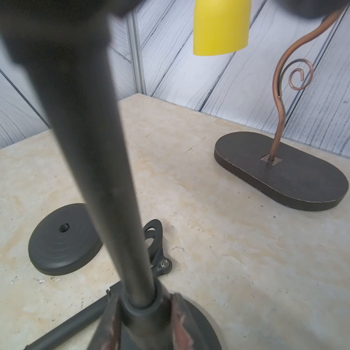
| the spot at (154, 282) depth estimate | 8 cm |
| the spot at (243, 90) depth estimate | 52 cm |
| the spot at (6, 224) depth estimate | 29 cm |
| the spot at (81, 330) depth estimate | 18 cm |
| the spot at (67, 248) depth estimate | 24 cm |
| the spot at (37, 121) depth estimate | 54 cm |
